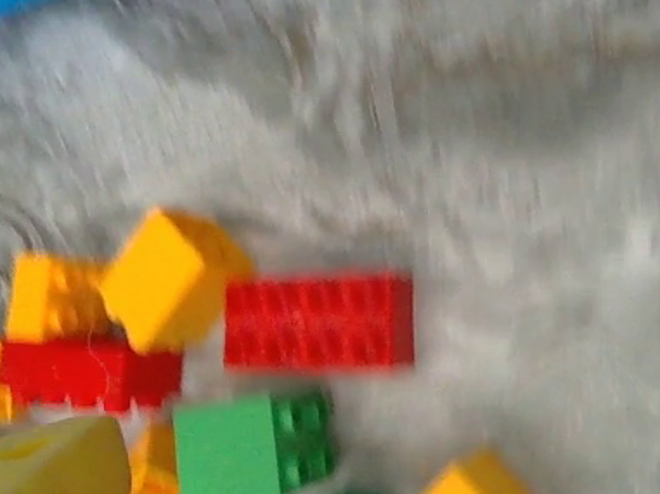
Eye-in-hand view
Vertical direction of the red brick near (x=319, y=319) from the green brick near (x=250, y=449) in the frame: up
The sideways direction that takes the gripper toward the red brick near (x=319, y=319) is left.
The gripper backs away from the green brick near (x=250, y=449) by moving to the right.
